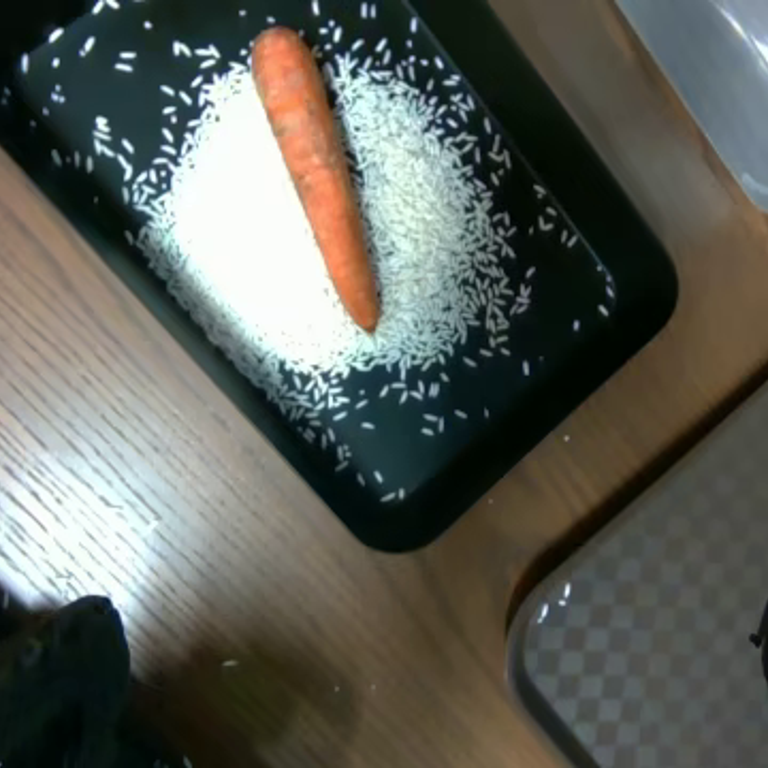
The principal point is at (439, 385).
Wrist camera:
**Roughly where is the orange carrot relative to the camera, in millimetres? Use x forward, y left, z up for the axes and give x, y, z.**
(281, 61, 122)

